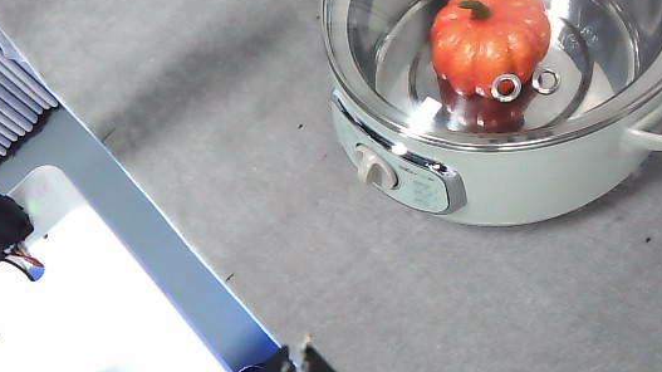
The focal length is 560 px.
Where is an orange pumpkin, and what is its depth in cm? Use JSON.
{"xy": [489, 35], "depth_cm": 38.8}
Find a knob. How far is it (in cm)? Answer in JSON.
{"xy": [377, 171], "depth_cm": 39.4}
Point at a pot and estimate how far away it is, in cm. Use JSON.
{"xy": [530, 158], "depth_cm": 33.1}
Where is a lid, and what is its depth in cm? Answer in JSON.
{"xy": [611, 1], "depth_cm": 41.6}
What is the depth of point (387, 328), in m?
0.44
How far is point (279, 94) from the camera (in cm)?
54.8
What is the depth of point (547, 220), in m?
0.44
